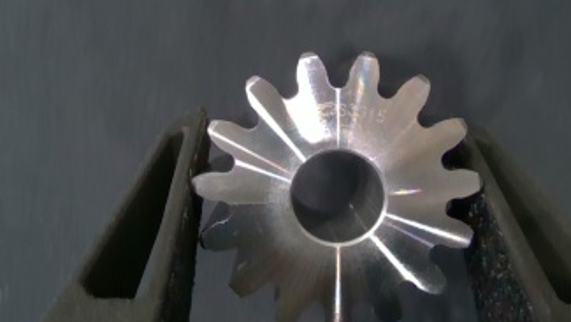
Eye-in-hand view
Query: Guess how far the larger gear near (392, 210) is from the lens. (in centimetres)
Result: 9.7 cm
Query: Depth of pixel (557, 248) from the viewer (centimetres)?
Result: 8.9 cm
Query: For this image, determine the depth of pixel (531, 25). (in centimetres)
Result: 16.7 cm
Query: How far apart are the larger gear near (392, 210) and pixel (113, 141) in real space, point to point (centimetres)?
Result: 11.2 cm
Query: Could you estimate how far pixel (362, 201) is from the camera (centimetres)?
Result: 10.5 cm
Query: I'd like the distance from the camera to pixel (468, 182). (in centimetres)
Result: 9.8 cm
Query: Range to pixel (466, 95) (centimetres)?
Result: 17.1 cm
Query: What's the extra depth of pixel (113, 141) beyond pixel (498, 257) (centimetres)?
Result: 9.0 cm
